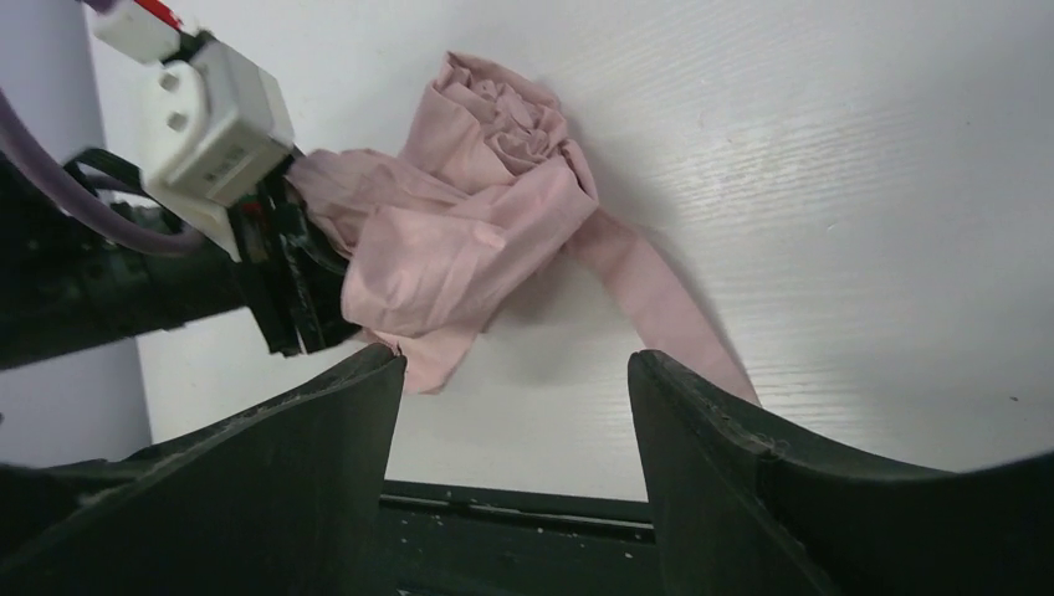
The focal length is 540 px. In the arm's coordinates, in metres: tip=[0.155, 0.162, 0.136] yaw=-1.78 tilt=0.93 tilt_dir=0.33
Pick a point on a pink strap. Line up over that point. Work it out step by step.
Pink strap: pixel (451, 216)
Spot straight below the gripper: (674, 306)
Offset right in the image ≈ -0.066 m
Offset up in the image ≈ 0.042 m
Image right, in the arm's axes = (cos(yaw), sin(yaw)) = (cos(-1.78), sin(-1.78)) = (-0.208, -0.978)
Image up, in the arm's axes = (-sin(yaw), cos(yaw)) = (0.978, -0.208)
Move = offset right × image right + offset up × image up = -0.066 × (-0.208, -0.978) + 0.042 × (0.978, -0.208) = (0.055, 0.056) m
Goal = tip + move = (0.155, 0.162) + (0.055, 0.056) = (0.210, 0.218) m
Distance to move = √(0.055² + 0.056²) = 0.078 m
Lined up to begin with (within 0.02 m)? 0.078 ≥ 0.02, so no
